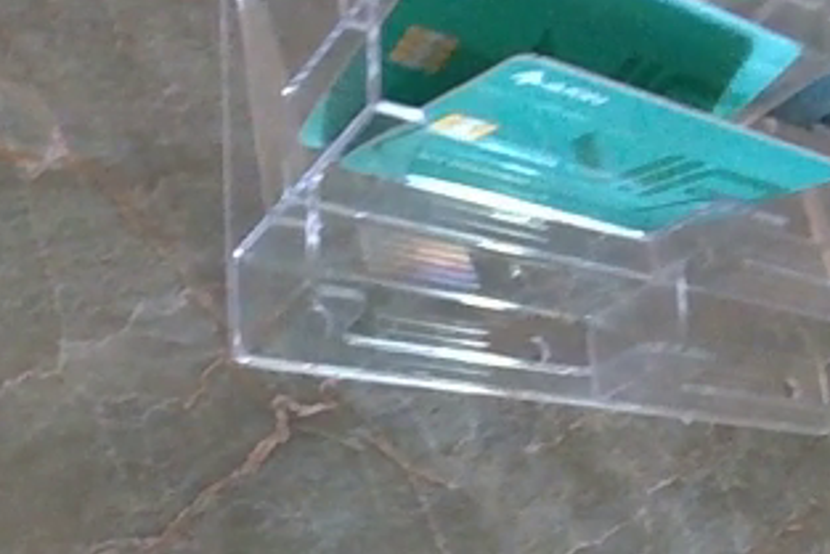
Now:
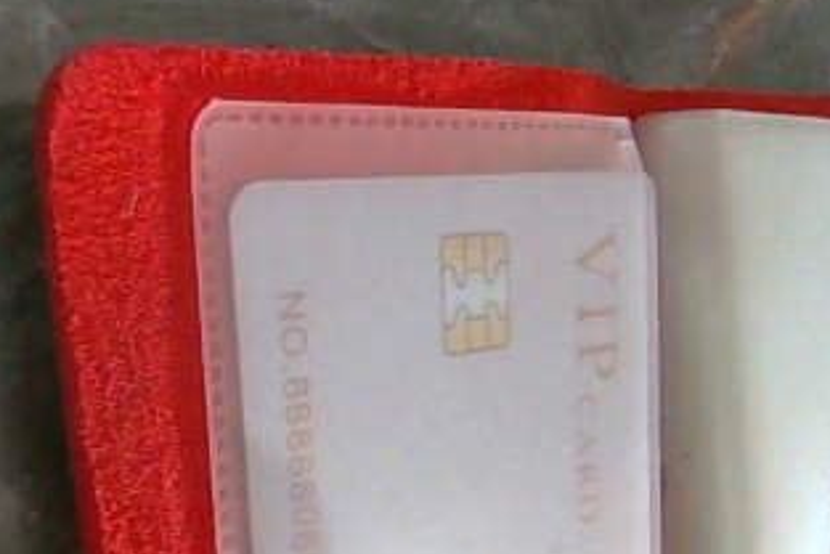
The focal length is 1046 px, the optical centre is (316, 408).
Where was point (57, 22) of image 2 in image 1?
out of view
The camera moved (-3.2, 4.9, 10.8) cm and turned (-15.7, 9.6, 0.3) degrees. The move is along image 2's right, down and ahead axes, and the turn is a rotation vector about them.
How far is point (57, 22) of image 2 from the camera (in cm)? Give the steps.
Same point in image 1: out of view, so can't triangulate
Depth: about 8.4 cm
